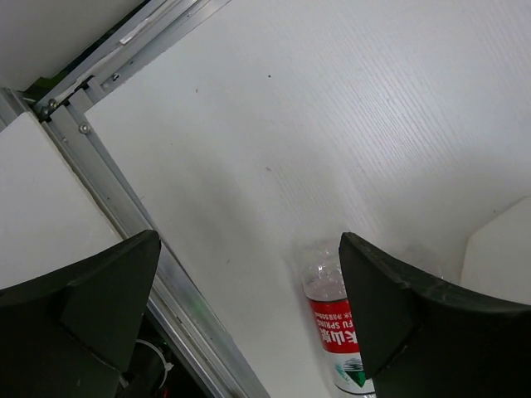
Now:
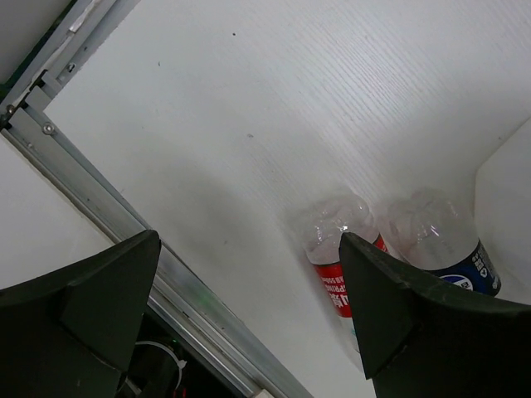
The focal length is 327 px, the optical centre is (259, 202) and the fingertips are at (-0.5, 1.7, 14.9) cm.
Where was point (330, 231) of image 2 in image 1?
[330, 272]
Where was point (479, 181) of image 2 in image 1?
[469, 249]
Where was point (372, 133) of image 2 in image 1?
[379, 187]
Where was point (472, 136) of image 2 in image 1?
[470, 205]
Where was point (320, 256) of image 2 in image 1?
[316, 292]
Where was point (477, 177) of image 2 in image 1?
[468, 245]
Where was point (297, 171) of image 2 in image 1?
[306, 208]
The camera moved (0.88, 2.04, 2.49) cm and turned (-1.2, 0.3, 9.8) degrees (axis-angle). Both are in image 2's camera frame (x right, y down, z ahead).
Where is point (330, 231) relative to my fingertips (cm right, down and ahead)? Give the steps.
Match in image 1: (330, 272)
Lens distortion: small
Corrected for the turn = (330, 272) rotated by (1.2, -0.3, -9.8) degrees = (338, 252)
Parallax in y = 252 - 231 = 21 px
Pixels from centre = 252 - 202 = 50 px
Depth = (focal length · move down - pixels from centre · move ahead) / parallax = (327 · 2.04 - 50 · 2.49) / 21 = (667.08 - 124.5) / 21 = 542.58 / 21 = 25.8 cm
Right of the camera = (x - centre x) · depth / focal length = (330 - 259) · 25.8 / 327 = 5.6 cm
Down from the camera = (y - centre y) · depth / focal length = (231 - 202) · 25.8 / 327 = 2.3 cm
From the fingertips = (right, down, depth) - fingertips = (5.6, 2.3, 25.8) - (-0.5, 1.7, 14.9) = (6.1, 0.6, 10.9) cm
Would the fingertips close on that exact spot? no
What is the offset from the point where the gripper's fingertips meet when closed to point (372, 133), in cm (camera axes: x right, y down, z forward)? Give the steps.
Match in image 1: (379, 187)
Lens distortion: small
Corrected for the turn = (379, 187) rotated by (1.2, -0.3, -9.8) degrees = (372, 160)
Parallax in y = 160 - 133 = 27 px
Pixels from centre = 160 - 202 = -42 px
Depth = (focal length · move down - pixels from centre · move ahead) / parallax = (327 · 2.04 - (-42) · 2.49) / 27 = (667.08 - (-104.58)) / 27 = 771.66 / 27 = 28.6 cm
Right of the camera = (x - centre x) · depth / focal length = (372 - 259) · 28.6 / 327 = 9.9 cm
Down from the camera = (y - centre y) · depth / focal length = (133 - 202) · 28.6 / 327 = -6.0 cm
From the fingertips = (right, down, depth) - fingertips = (9.9, -6.0, 28.6) - (-0.5, 1.7, 14.9) = (10.4, -7.7, 13.7) cm
Would the fingertips close on that exact spot? no
